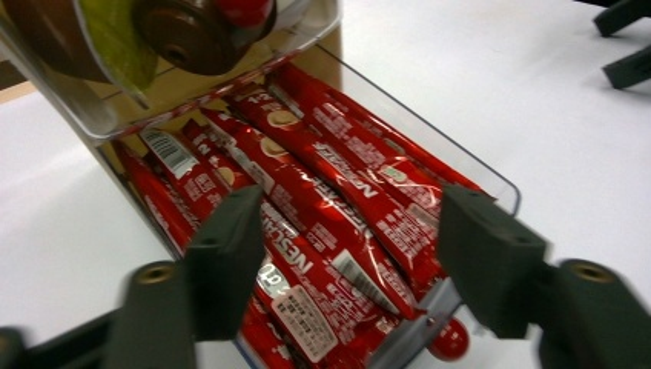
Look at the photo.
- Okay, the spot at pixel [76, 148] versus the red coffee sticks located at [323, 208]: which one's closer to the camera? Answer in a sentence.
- It's the red coffee sticks located at [323, 208].
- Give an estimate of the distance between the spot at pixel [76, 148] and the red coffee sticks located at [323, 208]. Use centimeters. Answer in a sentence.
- It comes to 25.6cm.
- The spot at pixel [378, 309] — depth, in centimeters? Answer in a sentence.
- I'd say 13.3cm.
